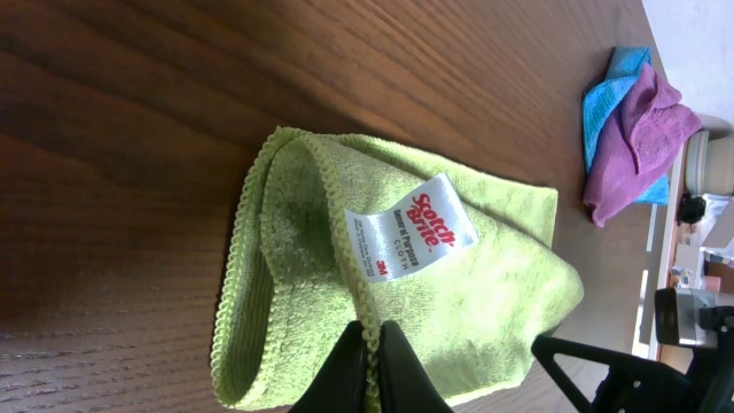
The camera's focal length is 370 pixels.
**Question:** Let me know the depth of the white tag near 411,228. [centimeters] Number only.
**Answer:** 13.9

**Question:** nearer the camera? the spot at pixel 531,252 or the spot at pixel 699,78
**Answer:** spot at pixel 531,252

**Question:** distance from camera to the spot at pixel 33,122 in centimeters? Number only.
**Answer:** 9.0

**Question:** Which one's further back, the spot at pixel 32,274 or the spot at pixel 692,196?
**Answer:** spot at pixel 692,196

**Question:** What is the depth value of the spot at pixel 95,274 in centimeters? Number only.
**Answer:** 10.2

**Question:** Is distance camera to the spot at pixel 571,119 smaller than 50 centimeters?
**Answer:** Yes

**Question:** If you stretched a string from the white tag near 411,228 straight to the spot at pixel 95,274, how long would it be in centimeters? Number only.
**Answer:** 9.9

